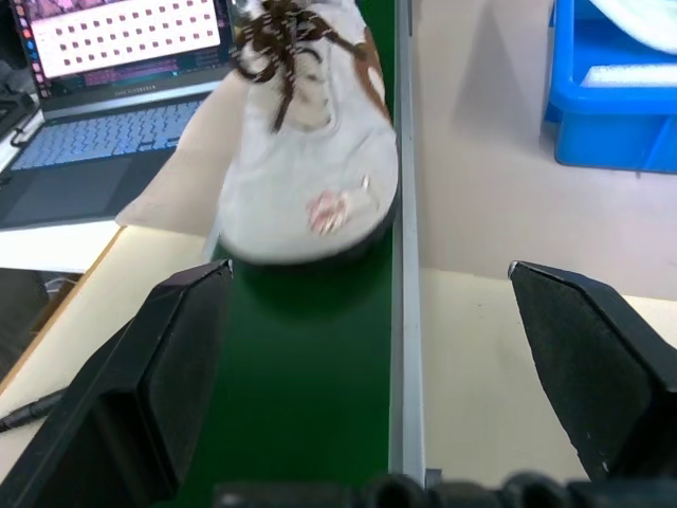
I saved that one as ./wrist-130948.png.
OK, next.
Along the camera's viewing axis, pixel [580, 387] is 7.5 cm out.
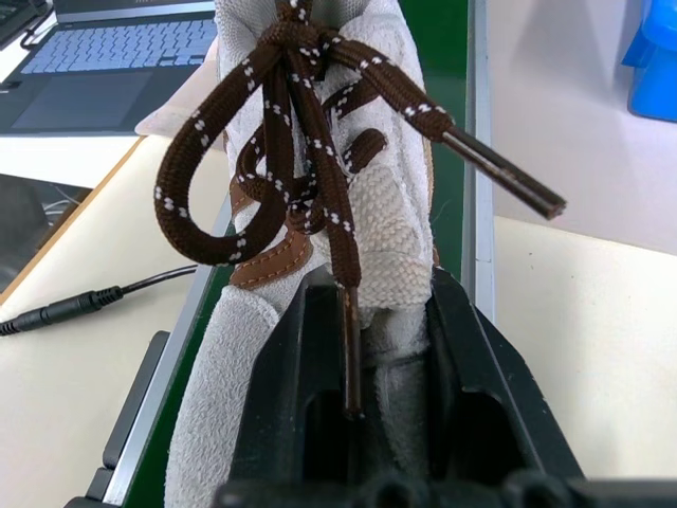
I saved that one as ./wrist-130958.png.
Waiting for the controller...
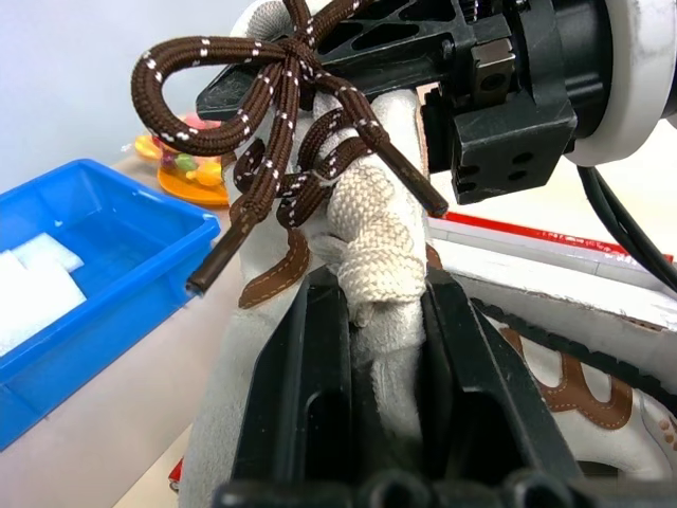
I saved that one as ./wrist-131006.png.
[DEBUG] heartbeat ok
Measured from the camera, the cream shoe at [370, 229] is 7.6 cm away.
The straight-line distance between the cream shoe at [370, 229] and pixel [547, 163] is 6.0 cm.
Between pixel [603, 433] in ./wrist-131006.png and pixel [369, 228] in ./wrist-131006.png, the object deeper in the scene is pixel [603, 433] in ./wrist-131006.png.
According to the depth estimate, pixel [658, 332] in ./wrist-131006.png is 18.6 cm from the camera.
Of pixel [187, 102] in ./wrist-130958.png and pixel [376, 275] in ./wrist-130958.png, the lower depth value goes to pixel [376, 275] in ./wrist-130958.png.
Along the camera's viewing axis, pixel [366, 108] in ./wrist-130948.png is 17.8 cm out.
